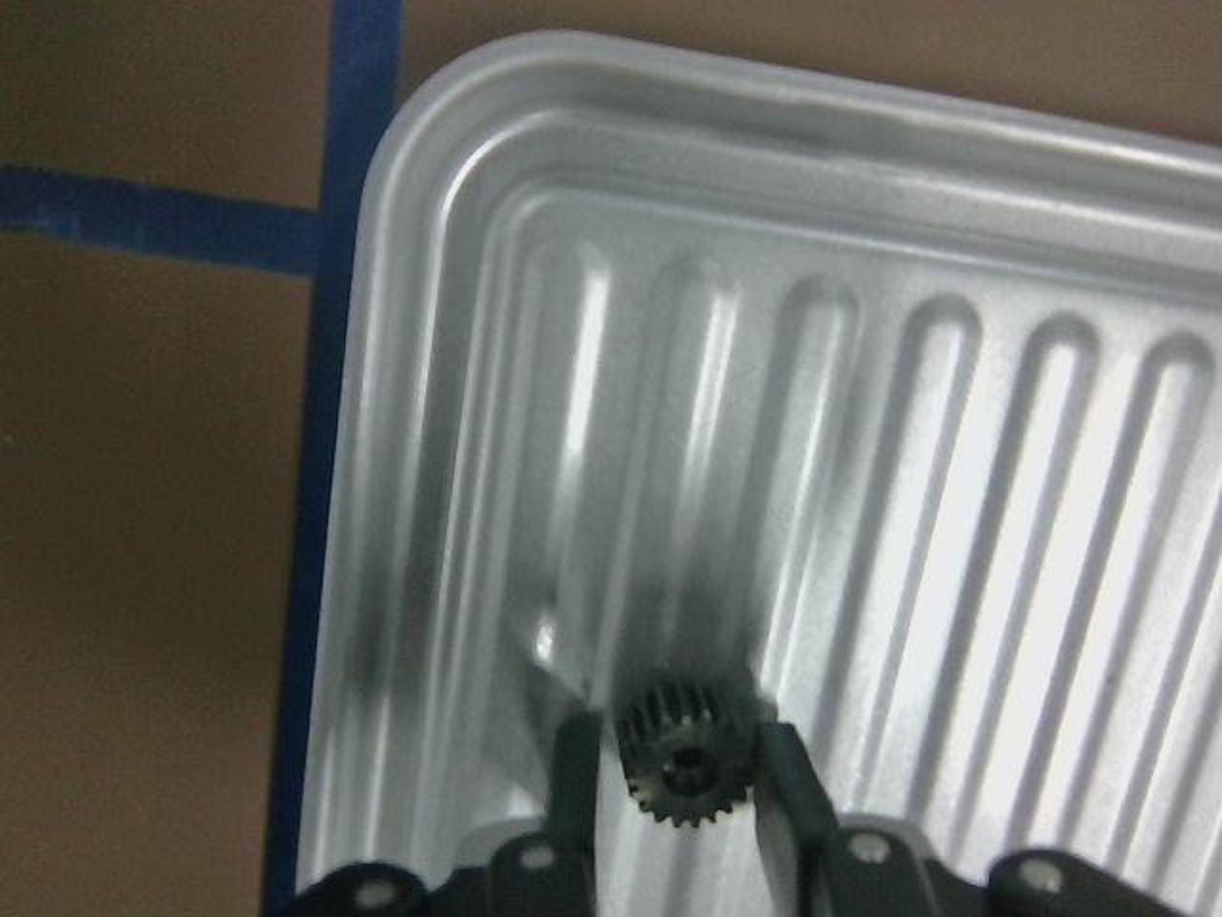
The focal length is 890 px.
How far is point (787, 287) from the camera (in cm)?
14.2
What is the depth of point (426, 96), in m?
0.124
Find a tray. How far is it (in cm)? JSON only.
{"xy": [799, 383], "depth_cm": 14.6}
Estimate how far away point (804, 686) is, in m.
0.157
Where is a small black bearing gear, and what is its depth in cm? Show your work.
Position in the image: (684, 744)
Endpoints: (676, 680), (696, 824)
Apparent span = sqrt((696 - 676)^2 + (824 - 680)^2) = 145 px
Physical span: about 2.4 cm
Depth = focal length * physical span / apparent span = 890 * 2.4 / 145 = 14.7 cm
